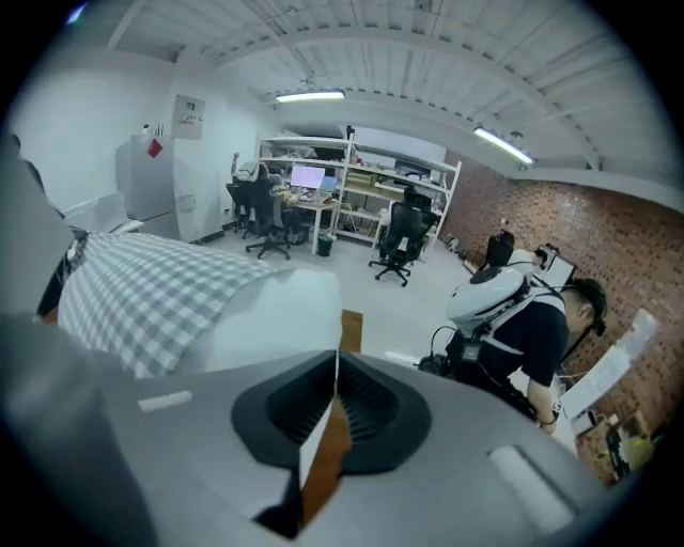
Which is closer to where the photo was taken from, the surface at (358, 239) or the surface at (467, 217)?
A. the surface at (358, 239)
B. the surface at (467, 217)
A.
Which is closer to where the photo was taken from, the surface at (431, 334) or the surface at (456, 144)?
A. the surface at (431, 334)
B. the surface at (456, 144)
A.
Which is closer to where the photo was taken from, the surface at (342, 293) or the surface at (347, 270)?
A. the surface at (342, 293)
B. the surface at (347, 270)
A.
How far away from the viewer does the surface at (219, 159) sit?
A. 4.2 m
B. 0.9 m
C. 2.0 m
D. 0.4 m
C.
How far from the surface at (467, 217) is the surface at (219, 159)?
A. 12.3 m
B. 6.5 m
B.
